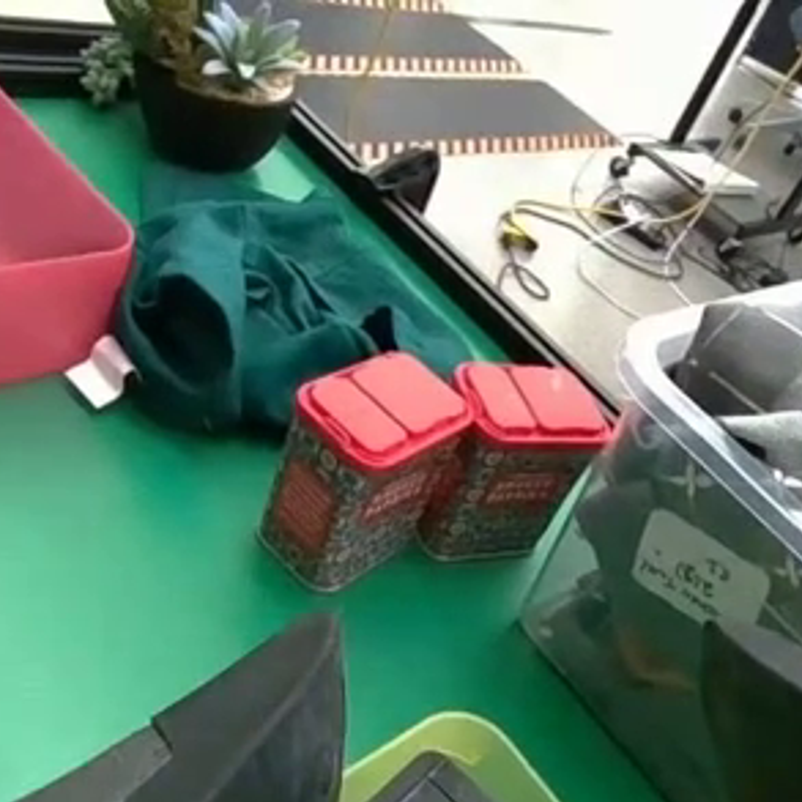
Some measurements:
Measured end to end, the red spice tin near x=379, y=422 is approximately 4.0 inches.
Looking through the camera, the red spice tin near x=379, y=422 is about 13.2 inches away.
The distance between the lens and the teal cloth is 17.5 inches.
